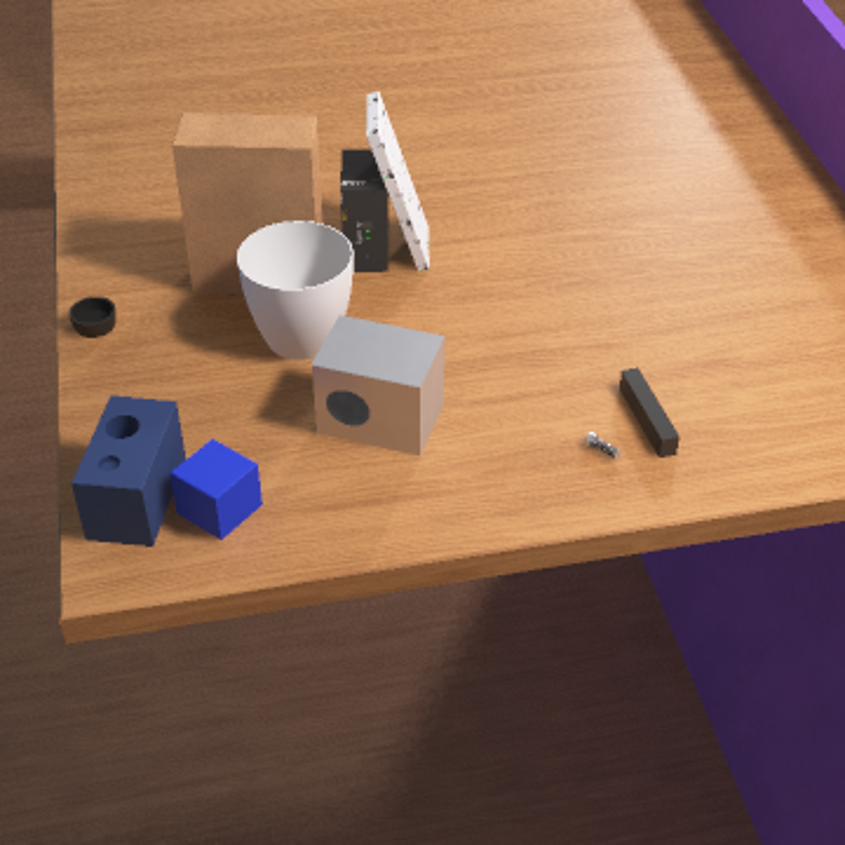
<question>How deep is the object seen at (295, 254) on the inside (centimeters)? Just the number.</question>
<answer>8.4</answer>
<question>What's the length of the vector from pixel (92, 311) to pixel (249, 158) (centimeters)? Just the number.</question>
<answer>20.0</answer>
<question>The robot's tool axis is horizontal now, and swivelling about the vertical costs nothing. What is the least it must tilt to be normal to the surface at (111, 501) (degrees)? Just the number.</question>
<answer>0</answer>
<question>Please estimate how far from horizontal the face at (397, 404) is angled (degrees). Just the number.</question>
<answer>90</answer>
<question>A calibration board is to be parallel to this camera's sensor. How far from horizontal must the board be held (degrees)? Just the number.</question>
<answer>47</answer>
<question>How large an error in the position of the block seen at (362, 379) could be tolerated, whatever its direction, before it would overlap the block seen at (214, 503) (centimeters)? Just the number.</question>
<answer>8.3</answer>
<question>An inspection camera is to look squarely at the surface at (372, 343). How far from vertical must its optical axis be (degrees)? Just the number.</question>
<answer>0</answer>
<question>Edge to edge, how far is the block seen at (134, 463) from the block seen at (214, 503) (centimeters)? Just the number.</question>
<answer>0.9</answer>
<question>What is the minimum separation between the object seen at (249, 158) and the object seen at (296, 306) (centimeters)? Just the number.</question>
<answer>0.9</answer>
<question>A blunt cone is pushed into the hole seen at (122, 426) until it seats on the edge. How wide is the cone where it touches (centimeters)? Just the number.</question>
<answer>2.5</answer>
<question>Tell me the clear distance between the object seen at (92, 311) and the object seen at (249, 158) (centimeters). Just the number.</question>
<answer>6.9</answer>
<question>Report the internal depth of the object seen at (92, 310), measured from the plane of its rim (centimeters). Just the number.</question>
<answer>1.2</answer>
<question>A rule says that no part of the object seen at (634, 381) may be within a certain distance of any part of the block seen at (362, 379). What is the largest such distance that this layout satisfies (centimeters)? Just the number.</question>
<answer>14.5</answer>
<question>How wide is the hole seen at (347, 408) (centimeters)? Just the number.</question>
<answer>3.6</answer>
